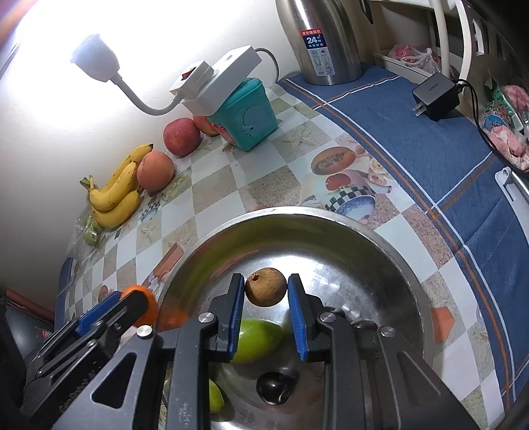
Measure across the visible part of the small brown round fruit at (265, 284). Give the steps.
True size: about 2.5 cm
Endpoints: (265, 267), (265, 307)
Apparent size = 307 - 267 = 40 px
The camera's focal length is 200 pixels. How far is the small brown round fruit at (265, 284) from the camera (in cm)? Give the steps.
Distance = focal length * true size / apparent size = 200 * 2.5 / 40 = 12.5 cm
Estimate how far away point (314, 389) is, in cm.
11.7
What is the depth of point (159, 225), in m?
0.281
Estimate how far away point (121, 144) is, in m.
0.354
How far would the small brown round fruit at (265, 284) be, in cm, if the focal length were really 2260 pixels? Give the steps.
Distance = focal length * true size / apparent size = 2260 * 2.5 / 40 = 141.2 cm
